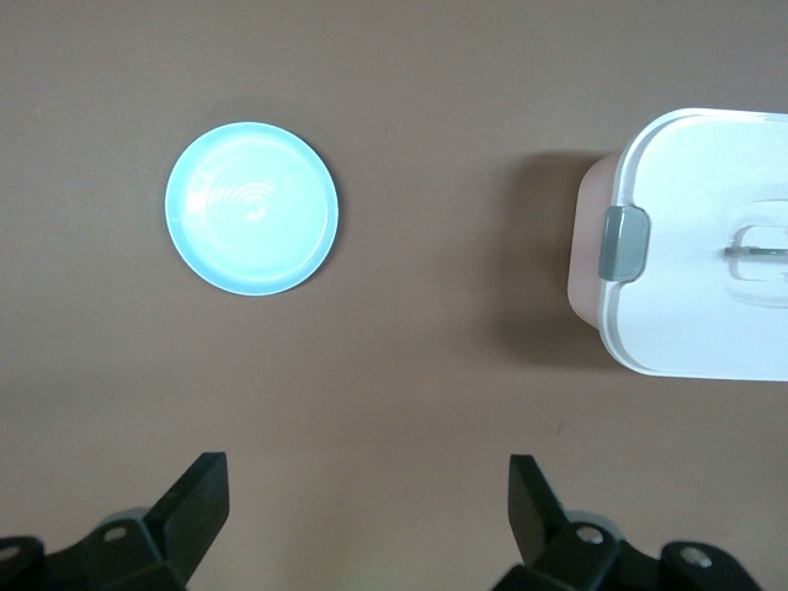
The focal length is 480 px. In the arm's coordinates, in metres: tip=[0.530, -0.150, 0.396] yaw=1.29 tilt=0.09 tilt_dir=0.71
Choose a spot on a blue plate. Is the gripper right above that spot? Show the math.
Blue plate: pixel (250, 203)
Going straight down, the gripper lands at: (363, 307)
Offset right in the image ≈ -0.121 m
Offset up in the image ≈ 0.121 m
Image right, in the arm's axes = (cos(yaw), sin(yaw)) = (cos(1.29), sin(1.29)) = (0.277, 0.961)
Image up, in the arm's axes = (-sin(yaw), cos(yaw)) = (-0.961, 0.277)
Move = offset right × image right + offset up × image up = -0.121 × (0.277, 0.961) + 0.121 × (-0.961, 0.277) = (-0.150, -0.083) m
Target = tip + move = (0.530, -0.150) + (-0.150, -0.083) = (0.380, -0.233) m
Length of the move = √((-0.150)² + (-0.083)²) = 0.171 m
Lined up (within 0.02 m)? 0.171 ≥ 0.02, so no
